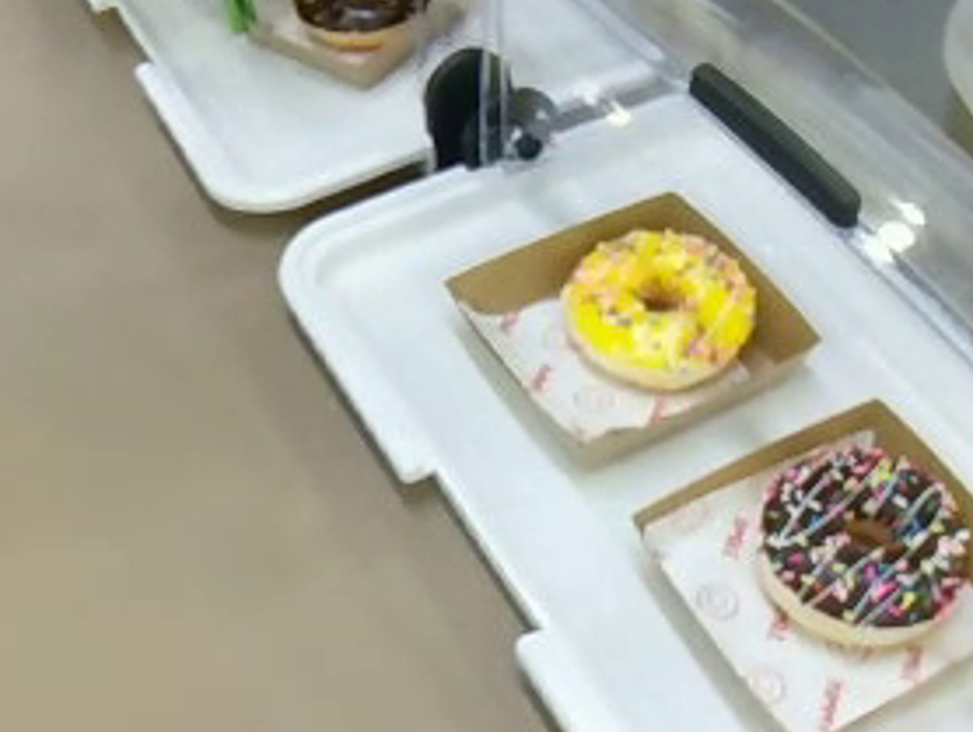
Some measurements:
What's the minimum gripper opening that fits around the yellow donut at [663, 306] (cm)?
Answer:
I'd put it at 9.2 cm.
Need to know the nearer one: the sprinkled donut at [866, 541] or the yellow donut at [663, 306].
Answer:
The sprinkled donut sits closer.
